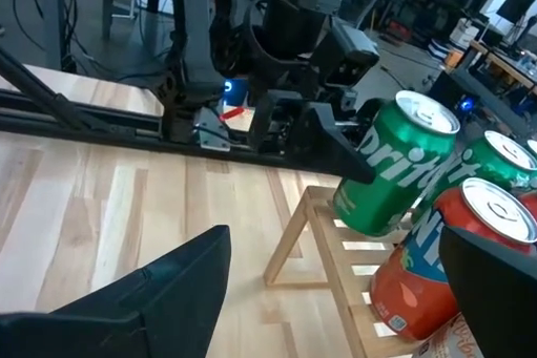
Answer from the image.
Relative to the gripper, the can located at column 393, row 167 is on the right.
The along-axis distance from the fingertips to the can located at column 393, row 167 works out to 15.3 cm.
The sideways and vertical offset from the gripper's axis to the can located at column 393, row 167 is 5.2 cm to the right and 2.4 cm down.
